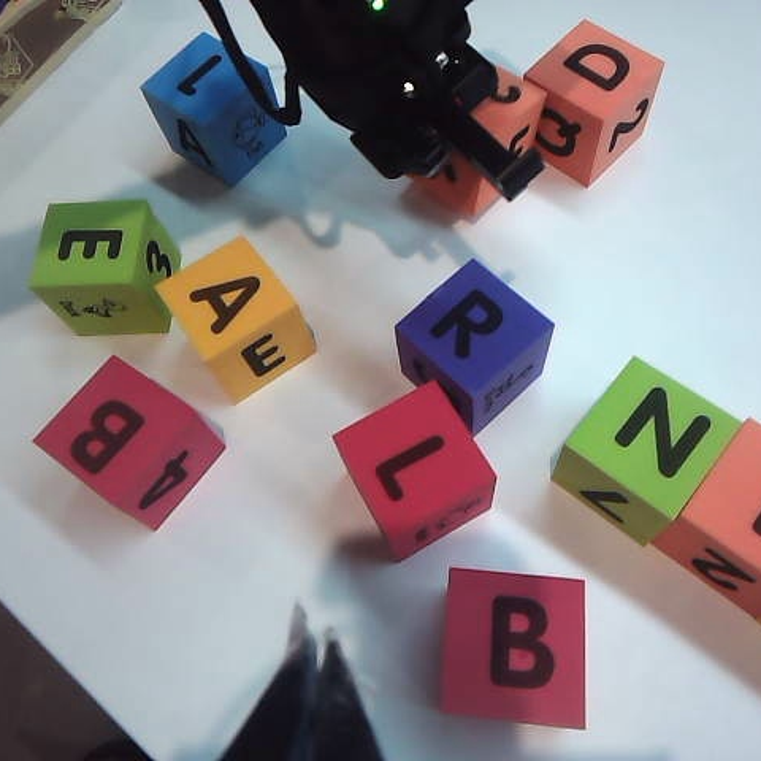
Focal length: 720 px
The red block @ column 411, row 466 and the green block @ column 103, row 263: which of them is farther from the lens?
the green block
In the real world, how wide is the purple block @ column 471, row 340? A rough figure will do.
0.07 meters
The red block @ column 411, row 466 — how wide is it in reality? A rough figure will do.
0.05 meters
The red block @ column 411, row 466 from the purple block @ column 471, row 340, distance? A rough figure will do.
0.06 meters
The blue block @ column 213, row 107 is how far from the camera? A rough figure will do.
0.38 meters
